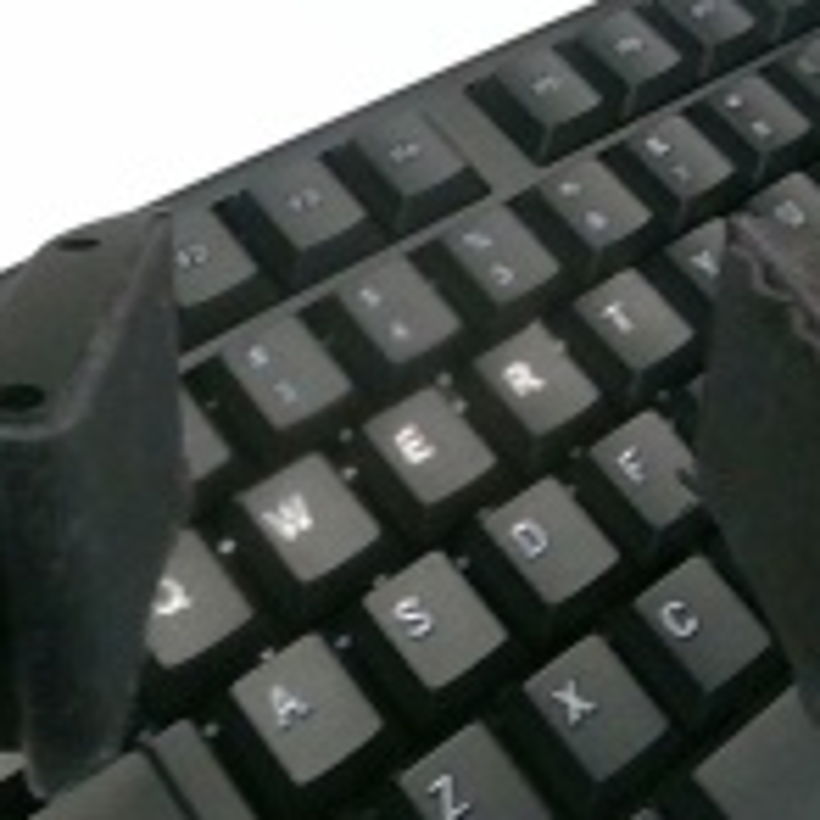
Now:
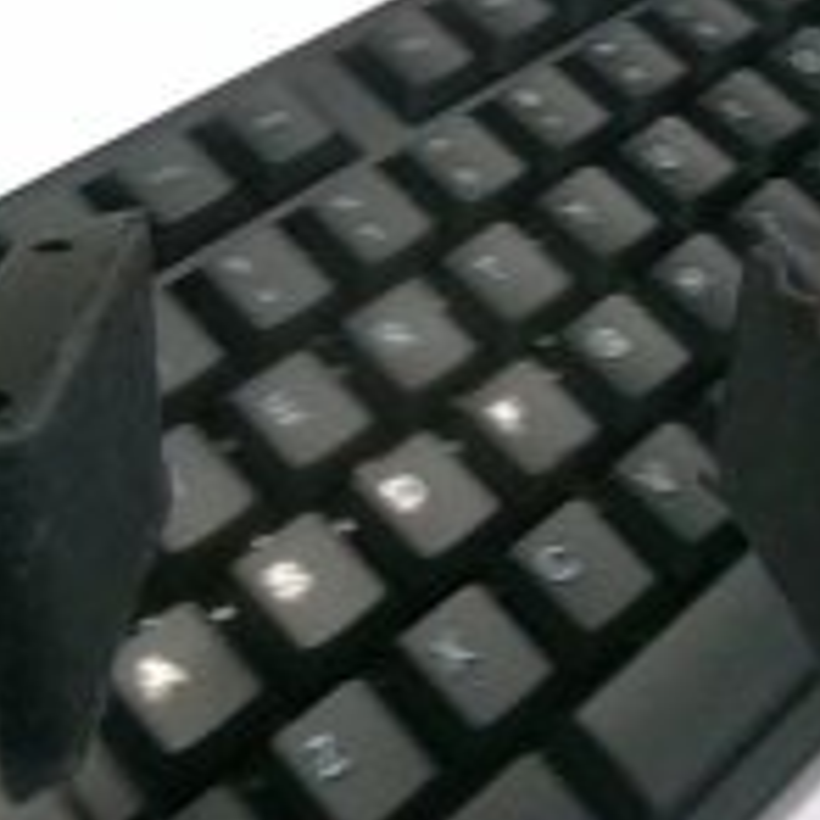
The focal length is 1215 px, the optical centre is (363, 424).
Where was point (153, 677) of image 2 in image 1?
[280, 707]
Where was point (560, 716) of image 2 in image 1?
[676, 775]
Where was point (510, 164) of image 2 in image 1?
[639, 212]
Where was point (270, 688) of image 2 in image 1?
[395, 726]
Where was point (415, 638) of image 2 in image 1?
[538, 685]
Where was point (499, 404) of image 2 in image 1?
[626, 454]
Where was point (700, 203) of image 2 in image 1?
out of view
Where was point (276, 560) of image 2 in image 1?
[402, 596]
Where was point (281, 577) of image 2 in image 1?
[408, 614]
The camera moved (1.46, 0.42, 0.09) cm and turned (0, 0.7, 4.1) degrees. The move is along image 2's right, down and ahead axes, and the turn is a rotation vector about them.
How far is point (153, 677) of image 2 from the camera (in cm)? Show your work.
Match in image 1: (280, 707)
Lens distortion: small
Corrected for the turn = (280, 707) rotated by (0, -0.7, -4.1) degrees = (286, 713)
Disparity in x = 286 - 153 = 133 px
Pixels from centre = 286 - 363 = -77 px
Depth = (focal length * move right - pixels from centre * move ahead) / disparity = (1215 * 1.46 - (-77) * 0.09) / 133 = (1773.9 - (-6.93)) / 133 = 1780.83 / 133 = 13.4 cm
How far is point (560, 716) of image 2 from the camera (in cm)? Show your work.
Match in image 1: (676, 775)
Lens distortion: small
Corrected for the turn = (676, 775) rotated by (0, -0.7, -4.1) degrees = (684, 751)
Disparity in x = 684 - 560 = 124 px
Pixels from centre = 684 - 363 = 321 px
Depth = (focal length * move right - pixels from centre * move ahead) / disparity = (1215 * 1.46 - 321 * 0.09) / 124 = (1773.9 - 28.89) / 124 = 1745.01 / 124 = 14.1 cm
